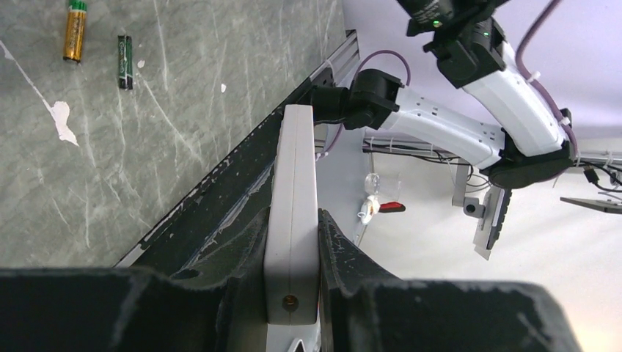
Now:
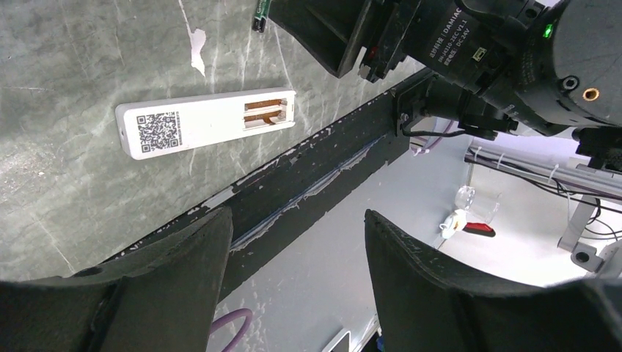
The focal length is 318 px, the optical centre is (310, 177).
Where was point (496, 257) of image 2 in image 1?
[411, 227]
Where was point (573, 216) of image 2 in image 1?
[456, 177]
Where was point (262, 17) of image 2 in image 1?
[127, 76]
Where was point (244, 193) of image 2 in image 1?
[155, 246]
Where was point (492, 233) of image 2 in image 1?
[403, 208]
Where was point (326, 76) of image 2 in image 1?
[210, 113]
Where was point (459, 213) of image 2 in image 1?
[371, 198]
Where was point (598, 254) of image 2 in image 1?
[480, 203]
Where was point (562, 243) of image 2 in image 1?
[455, 201]
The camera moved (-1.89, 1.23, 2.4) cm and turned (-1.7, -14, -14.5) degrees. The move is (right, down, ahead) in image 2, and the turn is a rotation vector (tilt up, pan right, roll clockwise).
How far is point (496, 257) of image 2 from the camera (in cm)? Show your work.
In image 1: (411, 227)
Lens distortion: small
Corrected for the turn = (411, 227) rotated by (1.7, 14, 14.5) degrees = (487, 259)
Parallax in x = 487 - 496 = -9 px, too small to triangulate
Depth ≈ 118.0 cm
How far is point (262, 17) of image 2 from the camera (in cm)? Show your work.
In image 1: (127, 76)
Lens distortion: small
Corrected for the turn = (127, 76) rotated by (1.7, 14, 14.5) degrees = (246, 45)
Parallax in y = 45 - 17 = 28 px
Pixels from centre = 45 - 177 = -132 px
Depth = (focal length * move down - pixels from centre * move ahead) / parallax = (318 * 1.23 - (-132) * 2.4) / 28 = (391.14 - (-316.8)) / 28 = 707.94 / 28 = 25.3 cm
